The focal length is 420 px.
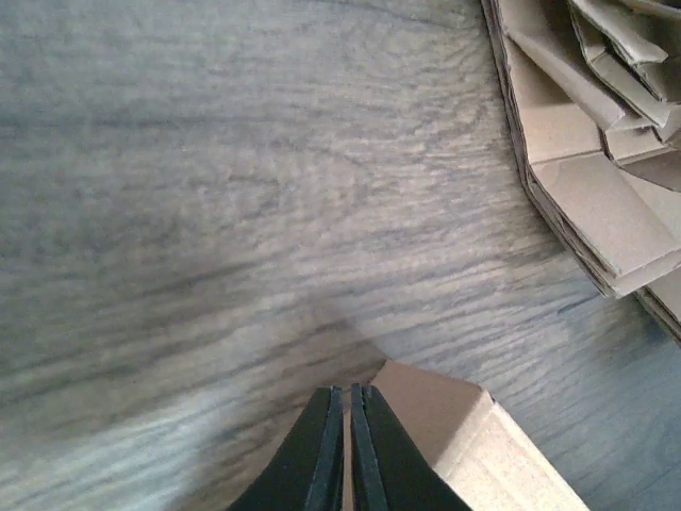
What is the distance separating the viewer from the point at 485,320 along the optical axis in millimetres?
174

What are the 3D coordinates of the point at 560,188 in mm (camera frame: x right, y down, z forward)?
(92, -30, 176)

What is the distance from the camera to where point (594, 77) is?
166 mm

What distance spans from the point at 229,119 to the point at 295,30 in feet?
0.140

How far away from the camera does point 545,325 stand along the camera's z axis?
189mm

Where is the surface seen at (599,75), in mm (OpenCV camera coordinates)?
(102, -74, 165)

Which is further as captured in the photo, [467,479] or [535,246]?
[535,246]

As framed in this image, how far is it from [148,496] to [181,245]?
7.3cm

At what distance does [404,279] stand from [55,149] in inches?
4.67

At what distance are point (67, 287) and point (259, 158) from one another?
2.68 inches

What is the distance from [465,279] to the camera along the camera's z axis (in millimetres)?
171

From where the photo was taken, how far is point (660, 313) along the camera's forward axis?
204 millimetres

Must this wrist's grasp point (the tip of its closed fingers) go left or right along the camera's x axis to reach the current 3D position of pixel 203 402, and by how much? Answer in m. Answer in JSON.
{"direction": "left", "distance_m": 0.043}

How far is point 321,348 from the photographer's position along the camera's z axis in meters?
0.143

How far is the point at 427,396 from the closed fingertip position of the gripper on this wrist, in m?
0.025

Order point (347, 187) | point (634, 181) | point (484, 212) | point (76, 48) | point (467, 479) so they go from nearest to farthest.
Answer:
point (467, 479) < point (76, 48) < point (347, 187) < point (484, 212) < point (634, 181)

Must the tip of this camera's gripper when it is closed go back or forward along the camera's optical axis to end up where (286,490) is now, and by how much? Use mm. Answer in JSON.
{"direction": "back", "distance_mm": 42}

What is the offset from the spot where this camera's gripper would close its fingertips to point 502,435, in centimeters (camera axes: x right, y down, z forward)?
(3.6, 0.6, 0.0)

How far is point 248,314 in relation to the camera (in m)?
0.134

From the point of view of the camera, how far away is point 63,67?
116 mm

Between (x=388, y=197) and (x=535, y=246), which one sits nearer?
(x=388, y=197)

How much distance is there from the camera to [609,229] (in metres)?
0.172

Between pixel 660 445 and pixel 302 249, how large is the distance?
0.729ft

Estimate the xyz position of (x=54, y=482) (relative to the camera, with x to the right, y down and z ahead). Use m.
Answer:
(-0.077, 0.059, 0.109)

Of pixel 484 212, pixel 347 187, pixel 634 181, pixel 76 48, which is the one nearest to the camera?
pixel 76 48

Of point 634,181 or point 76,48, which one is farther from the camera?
point 634,181

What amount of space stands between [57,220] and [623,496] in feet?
0.876
